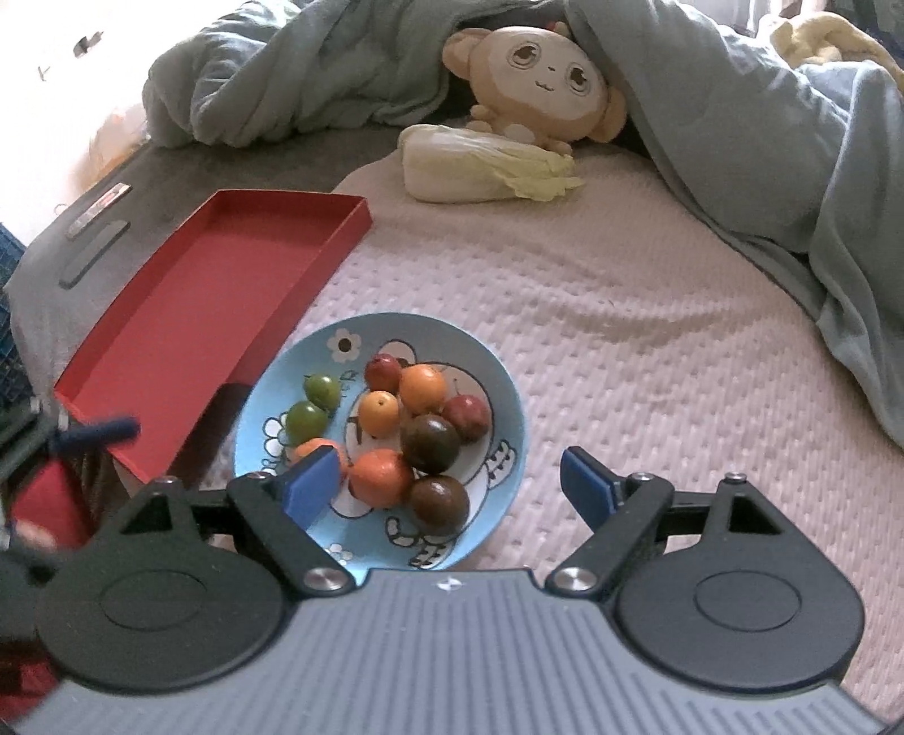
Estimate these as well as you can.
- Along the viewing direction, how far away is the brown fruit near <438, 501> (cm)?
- 23.2 cm
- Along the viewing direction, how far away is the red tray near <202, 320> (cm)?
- 36.8 cm
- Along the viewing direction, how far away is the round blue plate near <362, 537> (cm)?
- 24.7 cm
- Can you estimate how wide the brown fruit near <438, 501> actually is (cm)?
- 3.5 cm
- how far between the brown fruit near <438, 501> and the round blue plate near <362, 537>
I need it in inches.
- 2.4 in
